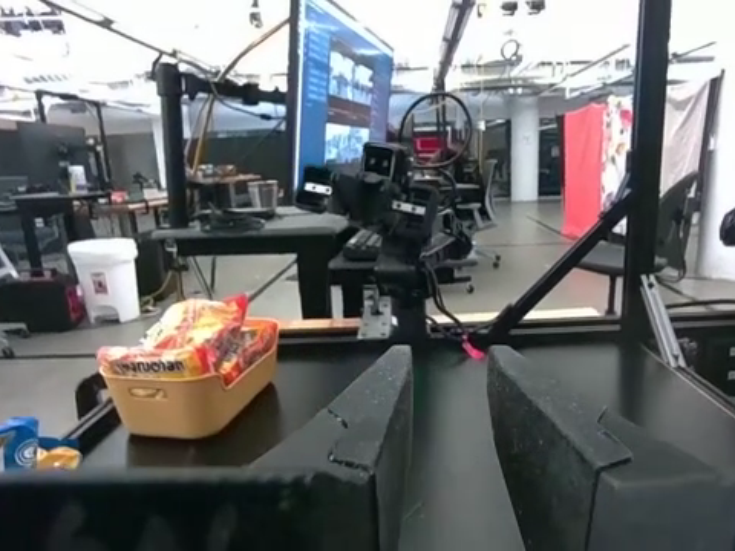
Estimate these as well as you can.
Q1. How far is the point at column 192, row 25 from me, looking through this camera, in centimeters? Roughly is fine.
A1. 433 centimeters

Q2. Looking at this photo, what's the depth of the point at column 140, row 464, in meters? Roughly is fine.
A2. 0.51 meters

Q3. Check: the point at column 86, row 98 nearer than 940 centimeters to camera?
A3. Yes

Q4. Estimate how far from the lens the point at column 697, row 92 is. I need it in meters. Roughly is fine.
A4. 3.69 meters

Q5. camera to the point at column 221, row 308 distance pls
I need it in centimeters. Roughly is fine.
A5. 63 centimeters

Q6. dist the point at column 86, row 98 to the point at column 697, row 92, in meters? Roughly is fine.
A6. 5.18 meters

